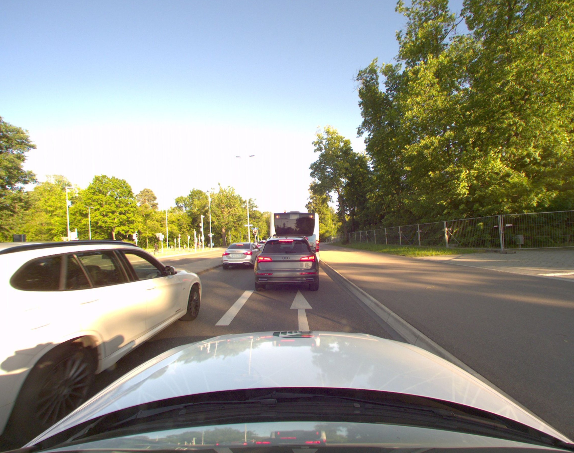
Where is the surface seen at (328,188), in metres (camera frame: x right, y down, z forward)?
(6.32, -5.65, 37.70)

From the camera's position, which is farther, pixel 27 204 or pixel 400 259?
pixel 27 204

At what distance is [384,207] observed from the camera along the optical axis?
34.6 metres

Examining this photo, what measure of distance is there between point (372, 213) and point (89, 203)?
249 feet

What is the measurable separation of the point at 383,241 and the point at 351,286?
2426 centimetres

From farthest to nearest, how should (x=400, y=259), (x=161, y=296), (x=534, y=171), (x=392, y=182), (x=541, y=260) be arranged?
(x=392, y=182) → (x=534, y=171) → (x=400, y=259) → (x=541, y=260) → (x=161, y=296)

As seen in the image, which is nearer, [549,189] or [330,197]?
[549,189]

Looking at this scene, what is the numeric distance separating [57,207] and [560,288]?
9480 centimetres

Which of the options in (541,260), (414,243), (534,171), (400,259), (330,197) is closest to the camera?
(541,260)

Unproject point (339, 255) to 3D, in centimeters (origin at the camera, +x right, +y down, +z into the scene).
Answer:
(404, 218, 1859)

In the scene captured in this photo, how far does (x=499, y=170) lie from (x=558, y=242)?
19.5 ft

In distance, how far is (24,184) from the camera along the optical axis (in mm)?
31067

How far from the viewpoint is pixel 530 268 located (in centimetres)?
775

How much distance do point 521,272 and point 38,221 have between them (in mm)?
89521

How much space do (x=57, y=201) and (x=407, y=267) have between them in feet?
306

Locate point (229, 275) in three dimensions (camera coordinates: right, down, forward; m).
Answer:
(-2.52, 2.13, 10.70)

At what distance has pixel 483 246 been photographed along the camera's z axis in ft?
50.3

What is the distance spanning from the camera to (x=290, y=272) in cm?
653

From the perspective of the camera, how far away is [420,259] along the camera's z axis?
40.2 ft

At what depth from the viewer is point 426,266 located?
975 centimetres

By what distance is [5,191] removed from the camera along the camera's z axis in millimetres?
27491

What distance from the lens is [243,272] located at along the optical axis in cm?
1163

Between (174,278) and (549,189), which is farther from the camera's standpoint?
(549,189)
